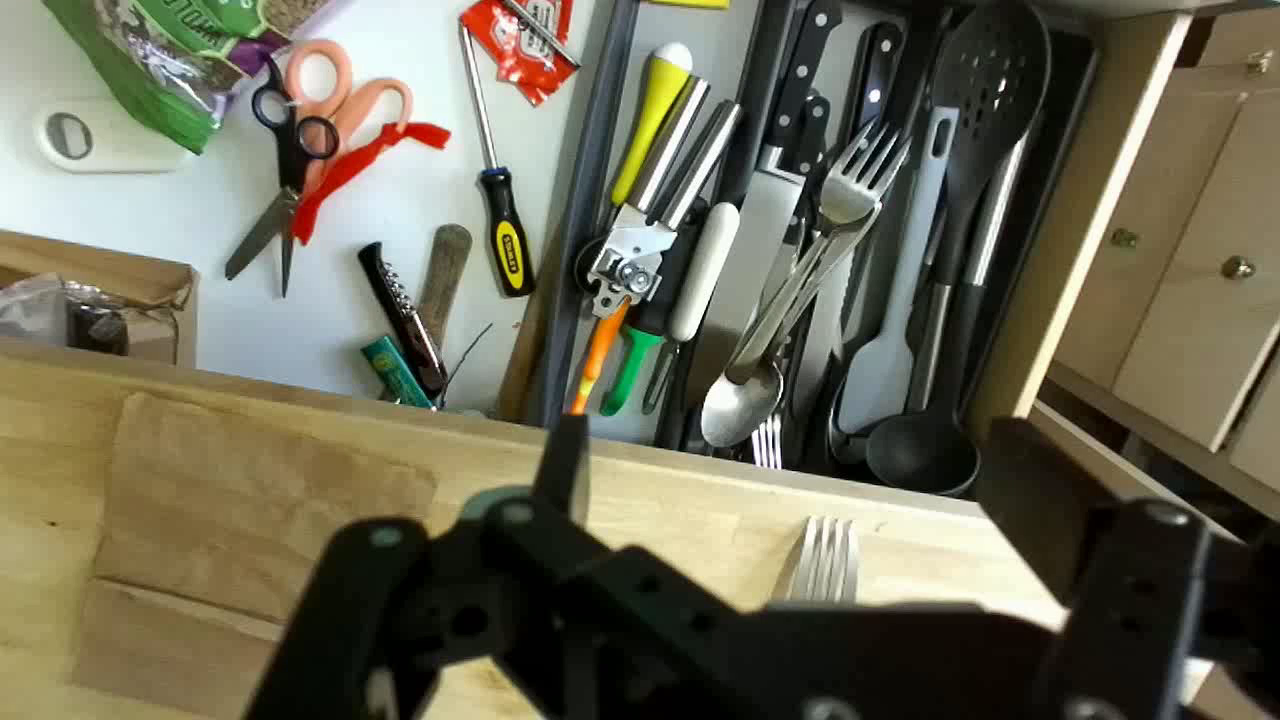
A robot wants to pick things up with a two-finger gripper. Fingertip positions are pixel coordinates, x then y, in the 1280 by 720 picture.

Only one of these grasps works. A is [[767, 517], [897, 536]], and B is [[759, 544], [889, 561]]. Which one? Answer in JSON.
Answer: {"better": "B", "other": "slips"}

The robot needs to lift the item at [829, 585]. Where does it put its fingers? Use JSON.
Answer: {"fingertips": [[774, 557], [868, 558]]}

